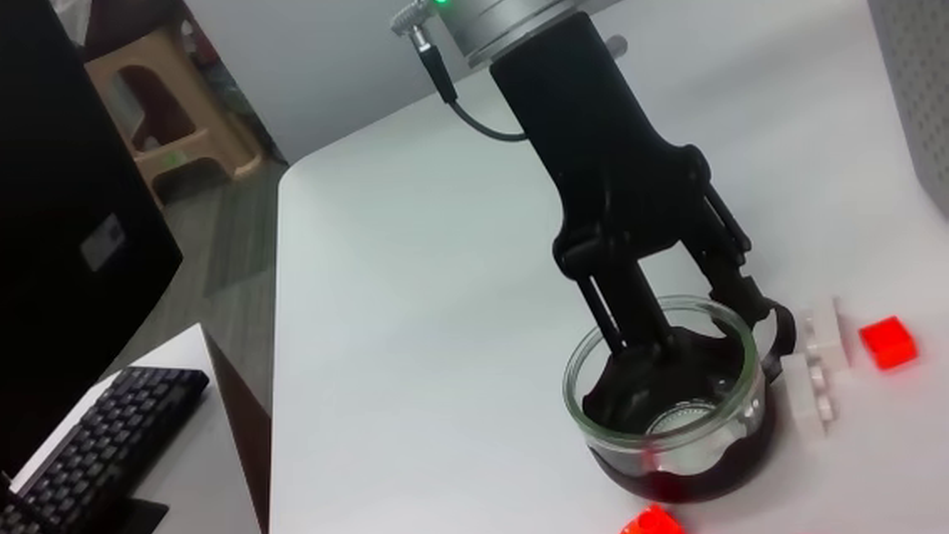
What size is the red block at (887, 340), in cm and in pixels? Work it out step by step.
Actual span ≈ 1.8 cm
Edges: (880, 321), (897, 365)
Span in pixels = √((897 - 880)² + (365 - 321)²) = 47 px
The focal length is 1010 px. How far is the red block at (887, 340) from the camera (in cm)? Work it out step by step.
Depth = focal length × actual span / span in pixels = 1010 × 1.8 / 47 = 38.7 cm
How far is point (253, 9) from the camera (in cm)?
78.3
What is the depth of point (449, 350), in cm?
52.7
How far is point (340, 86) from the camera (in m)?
0.822
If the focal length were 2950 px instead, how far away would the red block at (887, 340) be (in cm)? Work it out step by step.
Depth = focal length × actual span / span in pixels = 2950 × 1.8 / 47 = 113.0 cm
